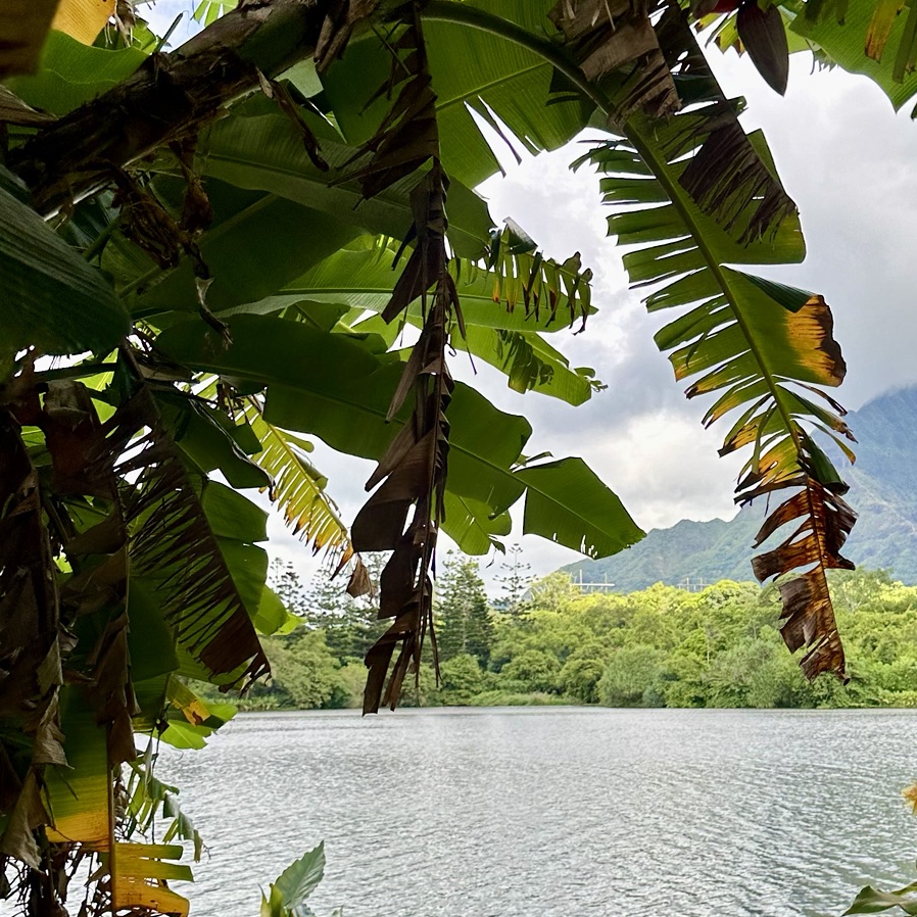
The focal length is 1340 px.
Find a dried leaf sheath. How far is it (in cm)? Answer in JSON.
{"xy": [419, 399], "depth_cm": 300.0}
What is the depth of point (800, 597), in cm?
345.0
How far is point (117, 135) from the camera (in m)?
2.880
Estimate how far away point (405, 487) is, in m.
2.950
